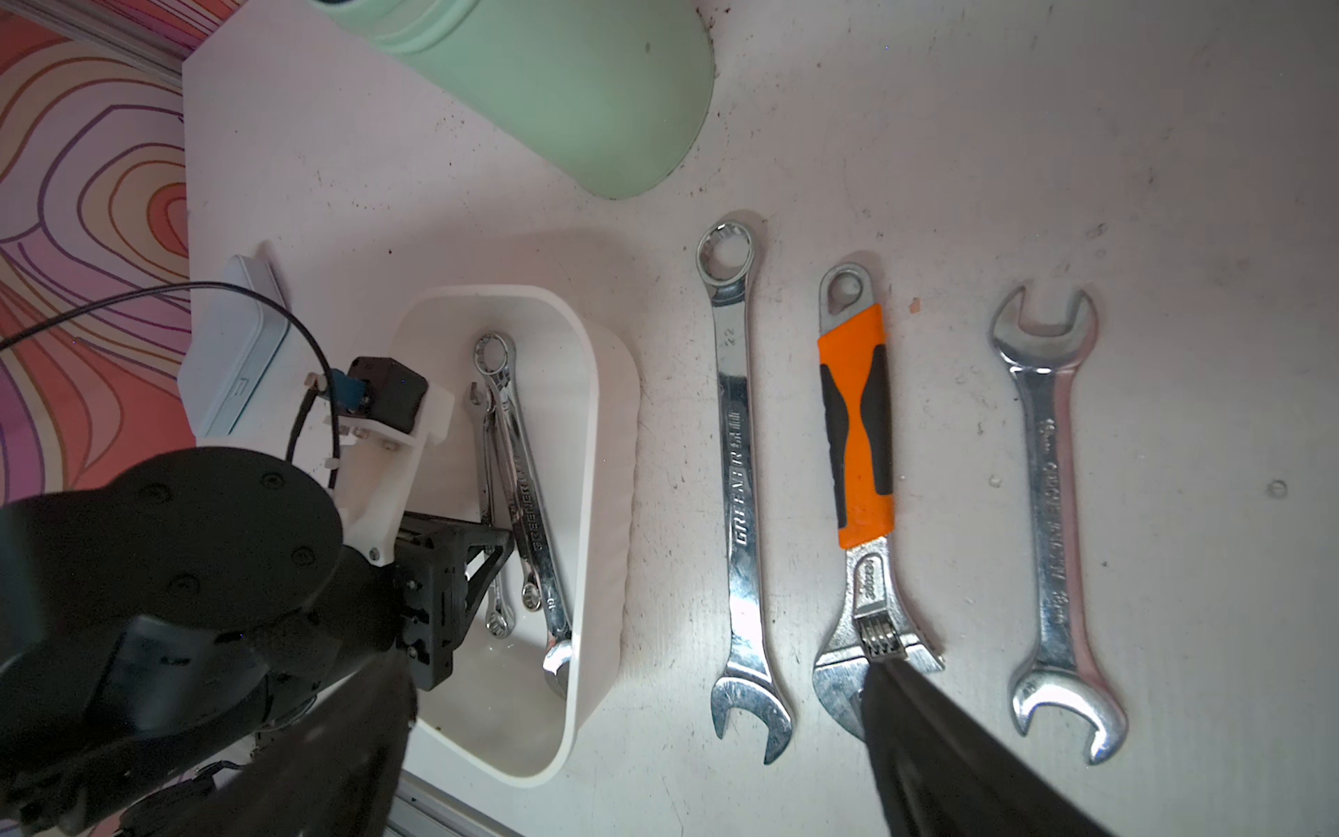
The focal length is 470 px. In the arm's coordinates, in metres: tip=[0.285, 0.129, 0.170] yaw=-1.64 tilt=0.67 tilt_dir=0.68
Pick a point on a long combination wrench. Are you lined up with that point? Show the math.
Long combination wrench: at (518, 480)
Spot straight below the gripper: (805, 530)
Offset right in the image ≈ -0.190 m
Offset up in the image ≈ 0.012 m
Image right, in the arm's axes = (cos(yaw), sin(yaw)) = (cos(-1.64), sin(-1.64)) = (-0.069, -0.998)
Image up, in the arm's axes = (-sin(yaw), cos(yaw)) = (0.998, -0.069)
Move = offset right × image right + offset up × image up = -0.190 × (-0.069, -0.998) + 0.012 × (0.998, -0.069) = (0.025, 0.189) m
New position = tip + move = (0.285, 0.129) + (0.025, 0.189) = (0.310, 0.318) m
Length of the move = √(0.025² + 0.189²) = 0.191 m
Lined up (within 0.02 m)? 0.191 ≥ 0.02, so no
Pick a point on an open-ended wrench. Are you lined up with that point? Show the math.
Open-ended wrench: at (746, 690)
Spot straight below the gripper: (805, 530)
Offset right in the image ≈ -0.029 m
Offset up in the image ≈ -0.081 m
Image right, in the arm's axes = (cos(yaw), sin(yaw)) = (cos(-1.64), sin(-1.64)) = (-0.069, -0.998)
Image up, in the arm's axes = (-sin(yaw), cos(yaw)) = (0.998, -0.069)
Move = offset right × image right + offset up × image up = -0.029 × (-0.069, -0.998) + (-0.081) × (0.998, -0.069) = (-0.079, 0.035) m
New position = tip + move = (0.285, 0.129) + (-0.079, 0.035) = (0.206, 0.164) m
Length of the move = √((-0.079)² + 0.035²) = 0.086 m
Lined up (within 0.02 m)? 0.086 ≥ 0.02, so no
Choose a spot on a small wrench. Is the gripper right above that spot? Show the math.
Small wrench: at (499, 620)
Spot straight below the gripper: (805, 530)
Offset right in the image ≈ -0.214 m
Offset up in the image ≈ -0.084 m
Image right, in the arm's axes = (cos(yaw), sin(yaw)) = (cos(-1.64), sin(-1.64)) = (-0.069, -0.998)
Image up, in the arm's axes = (-sin(yaw), cos(yaw)) = (0.998, -0.069)
Move = offset right × image right + offset up × image up = -0.214 × (-0.069, -0.998) + (-0.084) × (0.998, -0.069) = (-0.069, 0.219) m
New position = tip + move = (0.285, 0.129) + (-0.069, 0.219) = (0.216, 0.348) m
Length of the move = √((-0.069)² + 0.219²) = 0.230 m
Lined up (within 0.02 m)? 0.230 ≥ 0.02, so no
